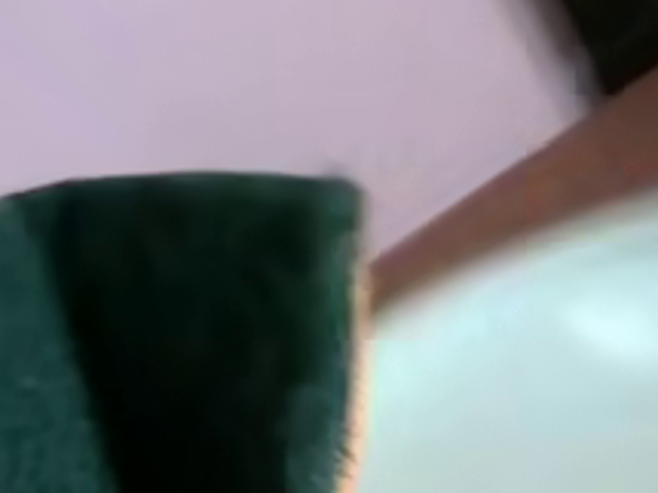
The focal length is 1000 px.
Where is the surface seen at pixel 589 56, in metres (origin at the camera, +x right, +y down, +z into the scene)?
(0.214, -0.160, 0.911)

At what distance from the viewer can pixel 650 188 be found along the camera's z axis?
998mm

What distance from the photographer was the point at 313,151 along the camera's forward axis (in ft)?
2.628

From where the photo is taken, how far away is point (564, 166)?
1.033m

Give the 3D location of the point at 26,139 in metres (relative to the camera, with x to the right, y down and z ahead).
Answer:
(-0.188, -0.067, 0.600)

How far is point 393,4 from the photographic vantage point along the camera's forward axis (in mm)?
695

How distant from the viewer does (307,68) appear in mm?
701

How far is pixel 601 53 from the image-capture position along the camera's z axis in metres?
0.922

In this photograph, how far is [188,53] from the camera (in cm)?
61.9

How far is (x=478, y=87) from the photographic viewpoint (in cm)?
85.1

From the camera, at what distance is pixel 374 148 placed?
2.785ft
